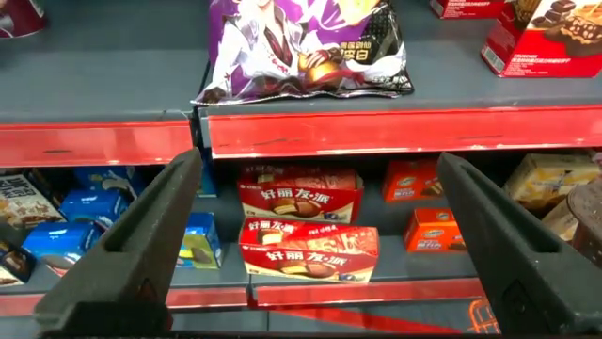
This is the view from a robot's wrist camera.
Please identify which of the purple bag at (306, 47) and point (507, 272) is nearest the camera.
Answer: point (507, 272)
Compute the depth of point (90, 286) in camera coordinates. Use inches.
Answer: about 2.6 inches
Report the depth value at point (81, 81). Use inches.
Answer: about 13.0 inches
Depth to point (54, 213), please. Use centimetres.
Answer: about 61.8 centimetres
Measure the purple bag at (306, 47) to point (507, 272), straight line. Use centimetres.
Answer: about 22.1 centimetres
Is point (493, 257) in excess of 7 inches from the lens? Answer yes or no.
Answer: no
